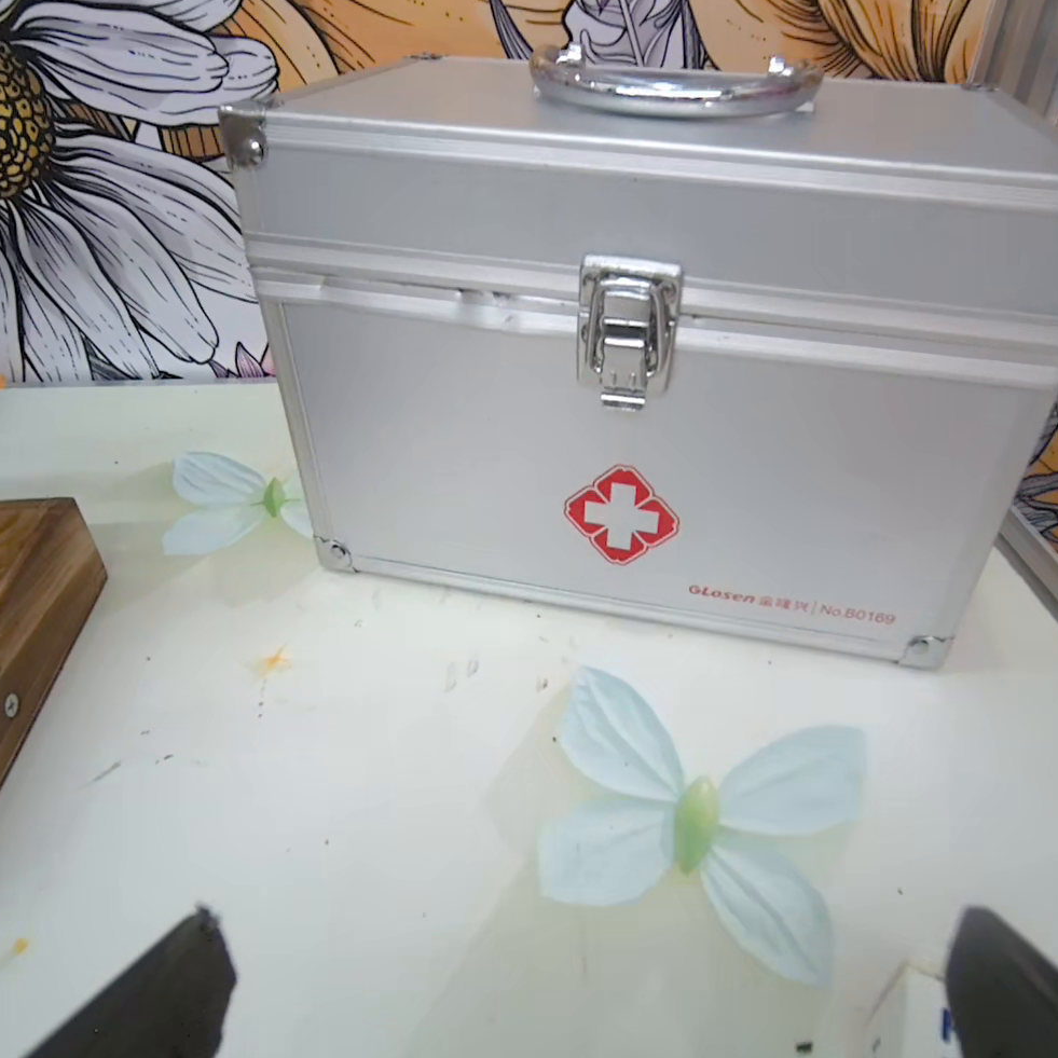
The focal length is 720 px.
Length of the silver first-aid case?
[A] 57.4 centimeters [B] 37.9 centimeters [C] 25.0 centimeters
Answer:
[C] 25.0 centimeters
